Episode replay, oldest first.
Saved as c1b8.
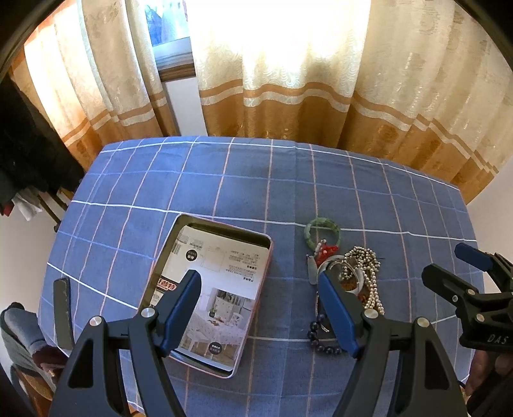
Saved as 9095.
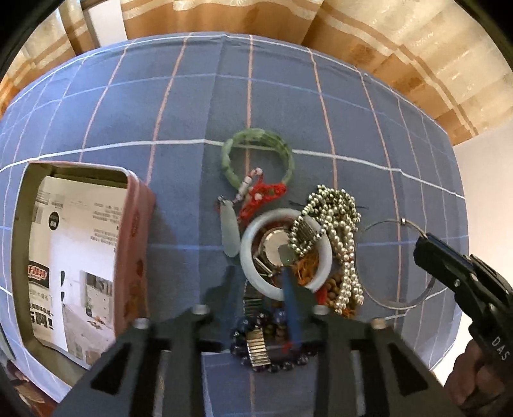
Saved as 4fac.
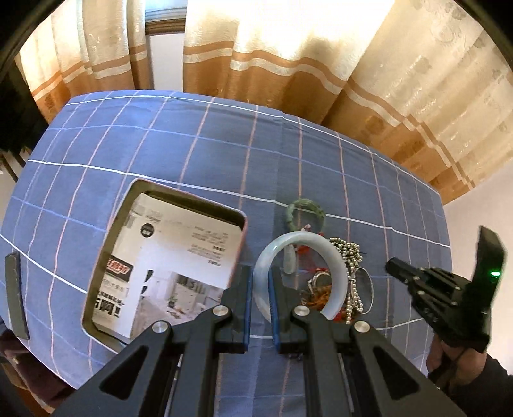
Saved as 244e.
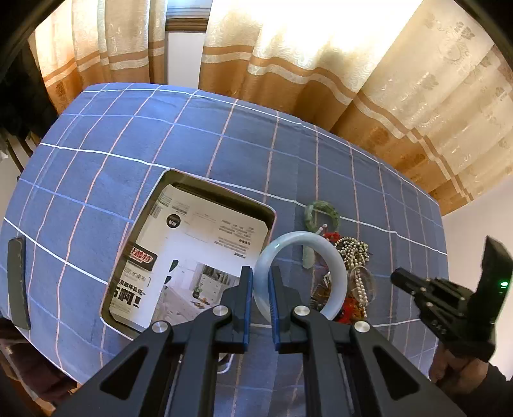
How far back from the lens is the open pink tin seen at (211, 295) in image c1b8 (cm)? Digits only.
27.3
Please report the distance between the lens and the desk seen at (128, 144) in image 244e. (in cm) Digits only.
25.9
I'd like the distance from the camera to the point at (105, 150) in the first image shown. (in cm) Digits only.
44.7
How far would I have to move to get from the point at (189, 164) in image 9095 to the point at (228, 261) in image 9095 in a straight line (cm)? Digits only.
8.8
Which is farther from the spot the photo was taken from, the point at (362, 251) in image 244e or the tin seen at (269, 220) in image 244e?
point at (362, 251) in image 244e
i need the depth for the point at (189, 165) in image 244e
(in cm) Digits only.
27.8
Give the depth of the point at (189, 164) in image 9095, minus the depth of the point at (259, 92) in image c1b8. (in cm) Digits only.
-40.8
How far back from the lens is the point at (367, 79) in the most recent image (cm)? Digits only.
46.0
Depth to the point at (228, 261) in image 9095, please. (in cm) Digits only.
15.5
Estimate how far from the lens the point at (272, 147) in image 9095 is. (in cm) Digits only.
17.4
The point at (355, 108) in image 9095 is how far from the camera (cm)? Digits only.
21.0
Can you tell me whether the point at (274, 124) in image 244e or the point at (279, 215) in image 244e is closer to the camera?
point at (279, 215) in image 244e
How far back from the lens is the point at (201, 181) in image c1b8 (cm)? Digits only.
37.1
